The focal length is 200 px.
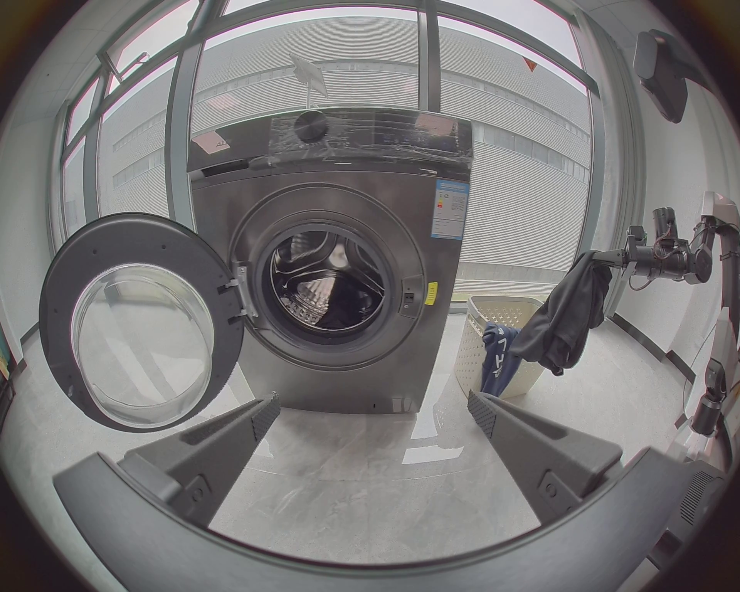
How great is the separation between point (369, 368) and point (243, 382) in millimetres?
582

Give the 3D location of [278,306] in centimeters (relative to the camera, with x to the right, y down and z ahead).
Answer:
(-24.7, 2.9, 51.5)

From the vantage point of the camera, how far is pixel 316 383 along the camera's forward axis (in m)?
0.557

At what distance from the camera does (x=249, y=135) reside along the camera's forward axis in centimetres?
27.7

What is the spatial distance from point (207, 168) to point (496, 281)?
1.614 m

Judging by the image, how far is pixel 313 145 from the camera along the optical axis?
0.952 feet

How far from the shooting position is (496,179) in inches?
39.19

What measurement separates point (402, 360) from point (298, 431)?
0.433 meters

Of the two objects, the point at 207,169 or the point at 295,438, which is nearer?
the point at 207,169

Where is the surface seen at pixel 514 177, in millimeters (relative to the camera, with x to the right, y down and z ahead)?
(922, -748, 984)

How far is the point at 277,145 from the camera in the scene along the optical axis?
287mm

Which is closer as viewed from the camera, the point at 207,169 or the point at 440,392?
the point at 207,169

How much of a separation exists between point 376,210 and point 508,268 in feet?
4.419

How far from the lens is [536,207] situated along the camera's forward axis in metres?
1.064

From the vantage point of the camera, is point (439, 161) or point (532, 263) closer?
point (439, 161)

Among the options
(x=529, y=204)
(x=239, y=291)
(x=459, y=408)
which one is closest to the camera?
(x=239, y=291)

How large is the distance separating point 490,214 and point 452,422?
1.180 m

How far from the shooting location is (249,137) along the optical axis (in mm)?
279

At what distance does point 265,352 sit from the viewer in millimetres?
508

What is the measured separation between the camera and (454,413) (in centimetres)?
63.8

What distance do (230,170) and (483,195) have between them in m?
1.272

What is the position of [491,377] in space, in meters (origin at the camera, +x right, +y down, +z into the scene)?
(0.363, 0.245, 0.515)

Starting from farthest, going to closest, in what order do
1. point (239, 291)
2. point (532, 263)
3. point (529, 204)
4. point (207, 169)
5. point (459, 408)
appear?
point (532, 263) → point (529, 204) → point (459, 408) → point (239, 291) → point (207, 169)
